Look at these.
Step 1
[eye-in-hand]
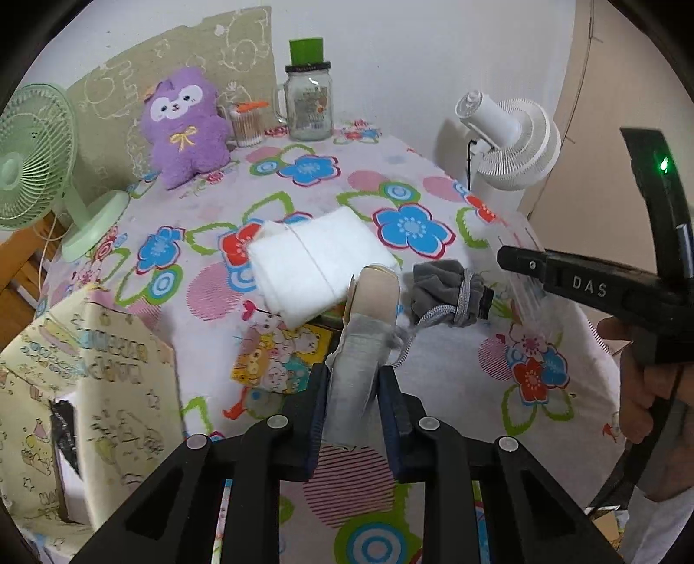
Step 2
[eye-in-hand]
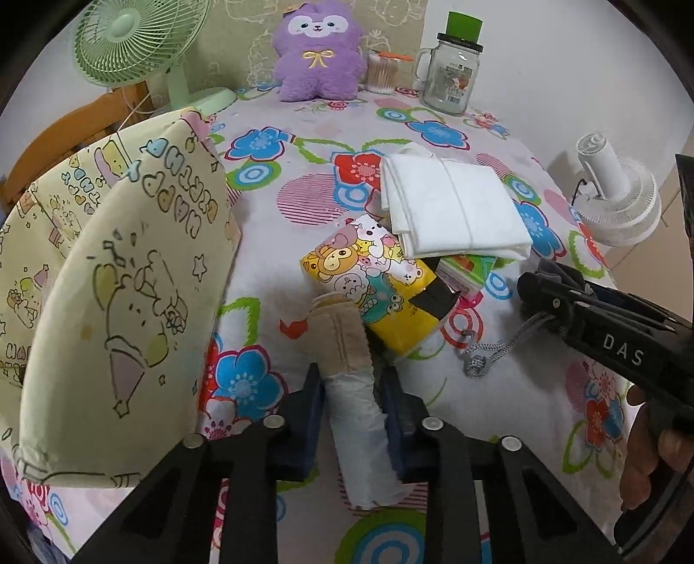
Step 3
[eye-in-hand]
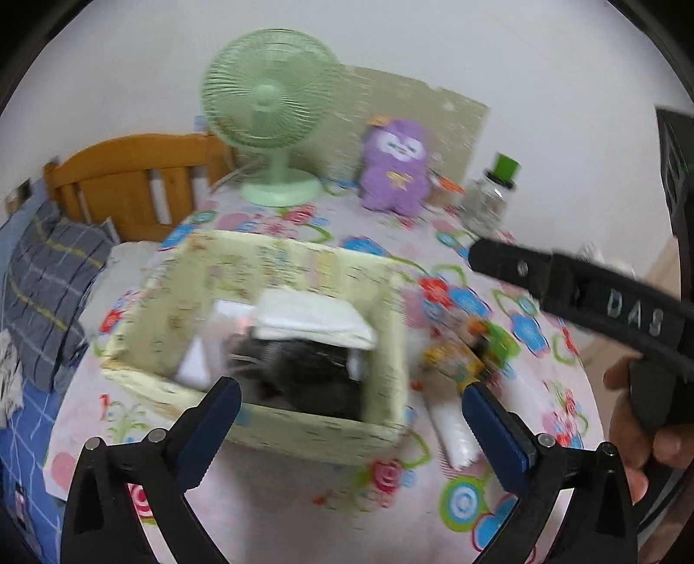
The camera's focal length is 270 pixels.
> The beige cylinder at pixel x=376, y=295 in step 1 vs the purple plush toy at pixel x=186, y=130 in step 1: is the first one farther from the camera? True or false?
false
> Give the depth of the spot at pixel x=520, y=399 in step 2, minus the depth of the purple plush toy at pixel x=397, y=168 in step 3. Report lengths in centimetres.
-33.0 cm
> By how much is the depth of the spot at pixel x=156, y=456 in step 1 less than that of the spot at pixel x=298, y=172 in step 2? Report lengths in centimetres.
10.9 cm
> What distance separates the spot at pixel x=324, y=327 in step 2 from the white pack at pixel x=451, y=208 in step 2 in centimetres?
8.7 cm
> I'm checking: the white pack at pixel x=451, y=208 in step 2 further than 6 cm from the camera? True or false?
true
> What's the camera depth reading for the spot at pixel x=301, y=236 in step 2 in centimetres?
17.2 cm
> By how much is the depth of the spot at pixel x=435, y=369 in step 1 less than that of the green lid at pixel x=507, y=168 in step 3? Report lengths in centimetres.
23.4 cm
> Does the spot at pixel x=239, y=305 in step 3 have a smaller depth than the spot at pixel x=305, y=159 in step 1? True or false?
true
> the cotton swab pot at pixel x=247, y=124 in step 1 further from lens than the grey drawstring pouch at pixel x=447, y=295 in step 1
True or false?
true
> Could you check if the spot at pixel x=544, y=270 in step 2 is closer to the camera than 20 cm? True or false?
true
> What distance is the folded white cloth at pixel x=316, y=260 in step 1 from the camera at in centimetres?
16.4 cm
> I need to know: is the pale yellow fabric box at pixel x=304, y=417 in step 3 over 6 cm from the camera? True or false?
true
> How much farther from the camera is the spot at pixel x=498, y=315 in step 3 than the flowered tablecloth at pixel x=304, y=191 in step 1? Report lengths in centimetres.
6.1 cm
